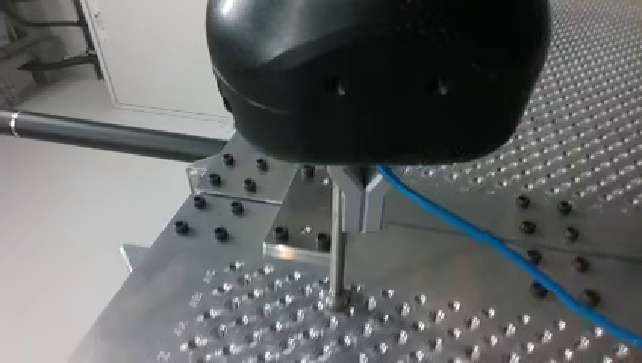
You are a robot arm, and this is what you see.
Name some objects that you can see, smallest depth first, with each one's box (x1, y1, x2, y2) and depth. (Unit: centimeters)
- black screw: [580, 289, 601, 307], 28.4 cm
- black screw: [530, 281, 548, 299], 28.8 cm
- black screw: [572, 257, 591, 274], 30.4 cm
- black screw: [527, 250, 542, 266], 30.9 cm
- black screw: [273, 225, 288, 242], 31.7 cm
- black screw: [316, 233, 330, 253], 31.7 cm
- black screw: [213, 227, 229, 242], 32.5 cm
- black screw: [174, 221, 189, 236], 32.6 cm
- black screw: [563, 227, 580, 242], 32.8 cm
- black screw: [519, 221, 536, 236], 33.2 cm
- black screw: [230, 201, 244, 215], 34.5 cm
- black screw: [192, 195, 206, 209], 34.9 cm
- black screw: [557, 201, 572, 215], 35.0 cm
- black screw: [516, 195, 531, 209], 35.5 cm
- black screw: [244, 178, 256, 192], 37.2 cm
- black screw: [301, 165, 315, 180], 37.6 cm
- black tube: [0, 110, 226, 162], 49.1 cm

